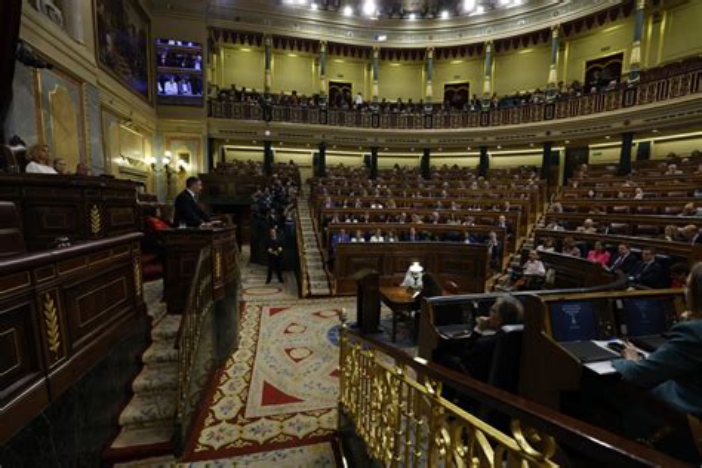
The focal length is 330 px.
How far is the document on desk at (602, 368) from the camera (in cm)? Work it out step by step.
Endpoints: (584, 366), (612, 364)
Real span: about 18.1 cm
Span in pixels = sqrt((612 - 584)^2 + (366 - 364)^2) = 28 px
Distance = focal length * real span / span in pixels = 330 * 18.1 / 28 = 213.3 cm
